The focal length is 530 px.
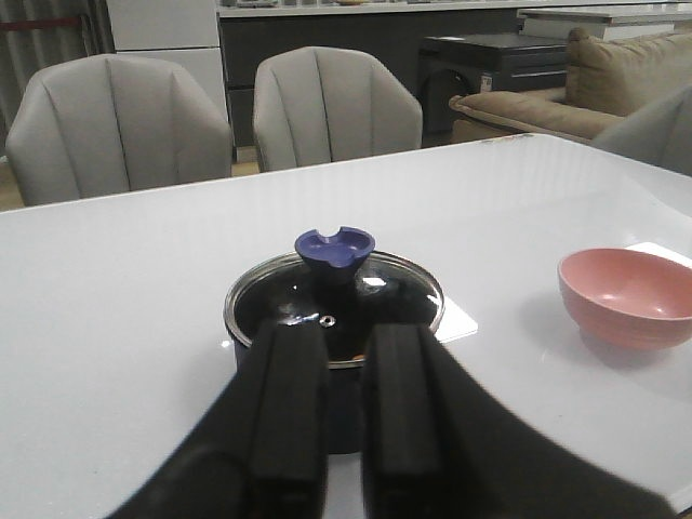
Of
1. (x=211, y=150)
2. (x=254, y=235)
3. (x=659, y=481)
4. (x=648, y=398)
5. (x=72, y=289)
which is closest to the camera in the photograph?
(x=659, y=481)

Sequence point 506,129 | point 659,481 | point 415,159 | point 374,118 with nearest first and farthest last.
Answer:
1. point 659,481
2. point 415,159
3. point 374,118
4. point 506,129

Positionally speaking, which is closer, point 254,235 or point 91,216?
point 254,235

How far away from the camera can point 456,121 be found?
200.2cm

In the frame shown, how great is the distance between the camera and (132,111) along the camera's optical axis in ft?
4.255

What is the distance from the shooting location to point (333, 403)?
359 mm

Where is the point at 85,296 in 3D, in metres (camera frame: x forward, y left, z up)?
(0.593, 0.290, -0.068)

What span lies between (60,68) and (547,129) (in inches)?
53.90

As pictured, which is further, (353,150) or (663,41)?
(663,41)

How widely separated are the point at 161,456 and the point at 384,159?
0.758 m

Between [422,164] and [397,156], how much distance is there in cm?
7.2

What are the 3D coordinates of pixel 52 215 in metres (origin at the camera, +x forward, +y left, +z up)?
(0.804, 0.443, 0.030)

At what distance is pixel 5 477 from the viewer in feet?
1.233

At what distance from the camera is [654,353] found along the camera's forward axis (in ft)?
1.613

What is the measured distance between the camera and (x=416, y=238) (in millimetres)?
721

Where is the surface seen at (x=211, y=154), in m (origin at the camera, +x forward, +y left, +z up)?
(1.300, 0.332, 0.199)

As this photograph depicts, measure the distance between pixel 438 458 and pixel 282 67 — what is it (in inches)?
55.60

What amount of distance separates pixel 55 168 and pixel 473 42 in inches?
66.02

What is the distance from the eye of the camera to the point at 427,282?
432 mm

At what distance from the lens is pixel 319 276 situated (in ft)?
1.287

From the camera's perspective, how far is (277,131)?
1337 mm

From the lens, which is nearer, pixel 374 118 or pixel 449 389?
pixel 449 389

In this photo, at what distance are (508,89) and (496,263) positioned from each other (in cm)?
165.1
